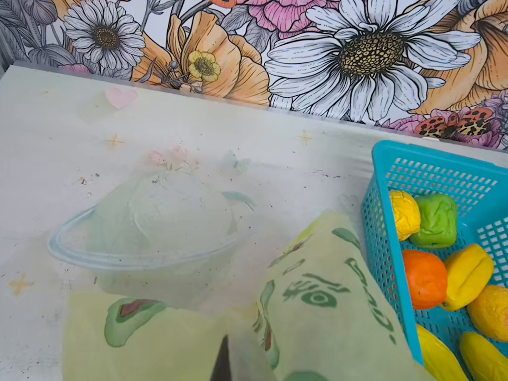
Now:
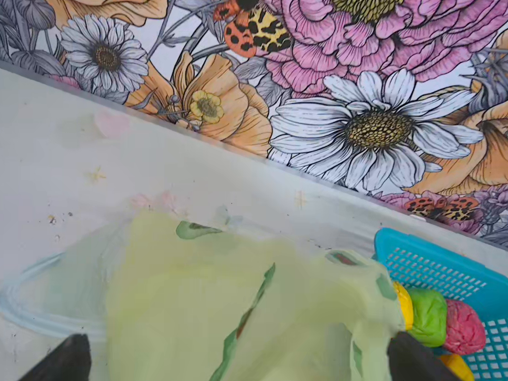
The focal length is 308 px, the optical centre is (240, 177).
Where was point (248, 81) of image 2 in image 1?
[235, 32]
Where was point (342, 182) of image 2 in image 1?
[347, 117]
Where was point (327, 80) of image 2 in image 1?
[309, 13]
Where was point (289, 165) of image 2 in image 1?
[292, 109]
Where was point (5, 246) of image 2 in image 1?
[49, 206]
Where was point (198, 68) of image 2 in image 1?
[188, 29]
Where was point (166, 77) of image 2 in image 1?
[161, 45]
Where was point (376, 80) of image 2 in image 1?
[357, 2]
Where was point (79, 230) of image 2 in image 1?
[106, 187]
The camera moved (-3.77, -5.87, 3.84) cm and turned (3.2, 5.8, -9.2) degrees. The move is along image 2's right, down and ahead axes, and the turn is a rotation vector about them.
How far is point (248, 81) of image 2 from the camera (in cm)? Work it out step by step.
In image 1: (235, 32)
Lens distortion: small, but non-square pixels can throw off triangulation
Depth by eye ≈ 47.8 cm
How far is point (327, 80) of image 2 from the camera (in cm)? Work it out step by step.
In image 1: (309, 13)
Lens distortion: small, but non-square pixels can throw off triangulation
Depth by eye ≈ 46.1 cm
